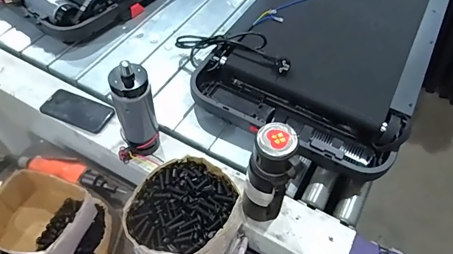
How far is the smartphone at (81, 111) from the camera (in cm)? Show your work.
Opposite edges: (48, 98), (107, 122)
Physical span parallel to the image plane: about 15.0 cm
Apparent span = sqrt((107 - 48)^2 + (122 - 98)^2) = 64 px
Focal length: about 360 px
Depth = focal length * physical span / apparent span = 360 * 15.0 / 64 = 84.4 cm
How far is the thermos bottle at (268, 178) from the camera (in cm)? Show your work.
Opposite edges: (286, 124), (260, 222)
Physical span parallel to the image plane: about 17.7 cm
Apparent span = sqrt((286 - 260)^2 + (222 - 124)^2) = 101 px
Depth = focal length * physical span / apparent span = 360 * 17.7 / 101 = 63.1 cm
